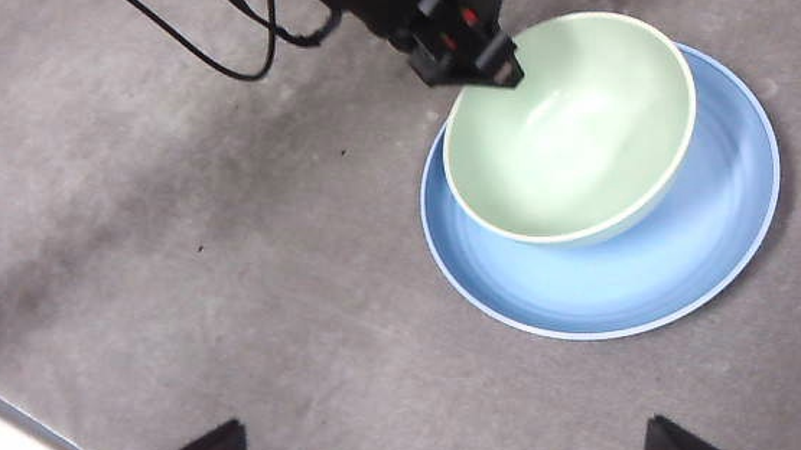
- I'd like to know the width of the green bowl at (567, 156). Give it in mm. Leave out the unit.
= 137
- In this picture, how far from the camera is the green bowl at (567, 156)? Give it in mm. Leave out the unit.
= 398
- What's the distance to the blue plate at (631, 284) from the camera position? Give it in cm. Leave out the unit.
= 36.4
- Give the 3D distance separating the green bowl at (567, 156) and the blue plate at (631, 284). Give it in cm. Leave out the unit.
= 9.1
